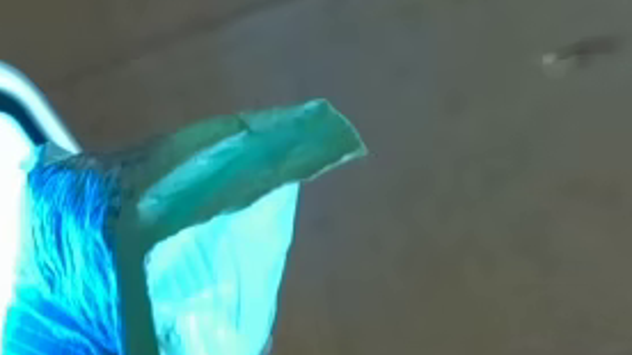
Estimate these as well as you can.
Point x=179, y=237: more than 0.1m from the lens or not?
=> no
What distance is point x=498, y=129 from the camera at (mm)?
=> 243mm
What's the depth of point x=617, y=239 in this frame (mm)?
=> 246mm
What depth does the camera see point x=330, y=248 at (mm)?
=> 262mm
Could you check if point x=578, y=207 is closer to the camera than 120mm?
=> no
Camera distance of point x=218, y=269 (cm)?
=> 8.5cm
